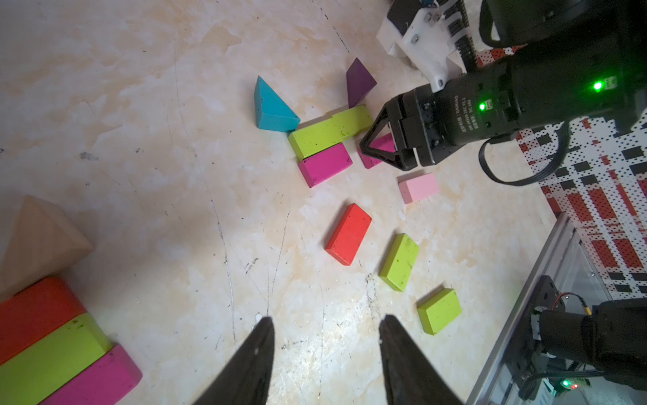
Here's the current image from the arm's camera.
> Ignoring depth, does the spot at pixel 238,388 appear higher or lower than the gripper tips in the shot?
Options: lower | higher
lower
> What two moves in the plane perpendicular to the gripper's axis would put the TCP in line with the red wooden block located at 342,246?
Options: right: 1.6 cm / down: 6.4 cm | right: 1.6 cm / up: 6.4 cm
right: 1.6 cm / down: 6.4 cm
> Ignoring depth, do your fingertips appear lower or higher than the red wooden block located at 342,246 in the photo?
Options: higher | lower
lower
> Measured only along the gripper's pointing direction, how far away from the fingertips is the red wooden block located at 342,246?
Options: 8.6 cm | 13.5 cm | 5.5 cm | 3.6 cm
13.5 cm
